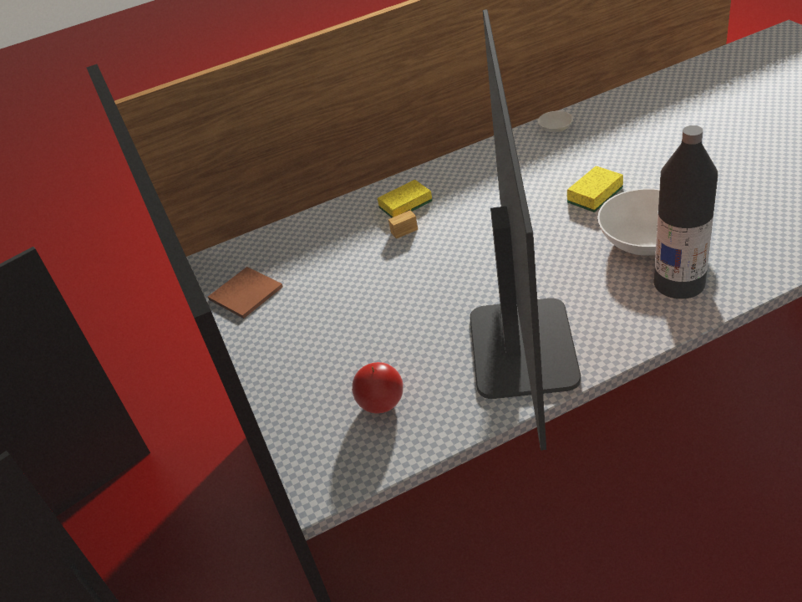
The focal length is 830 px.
The segment joining the block located at <403, 224> and the tile located at <245, 292> has a length of 1 foot.
The segment joining the point at <734, 502> and the sponge located at <404, 199> has a length of 4 feet.
The segment joining the point at <504, 124> and the point at <198, 334> has a length of 7 feet.
The segment joining the point at <733, 327> and the point at <159, 301> has a length of 7 feet.
The range from the camera to the sponge located at <404, 199> is 6 feet.
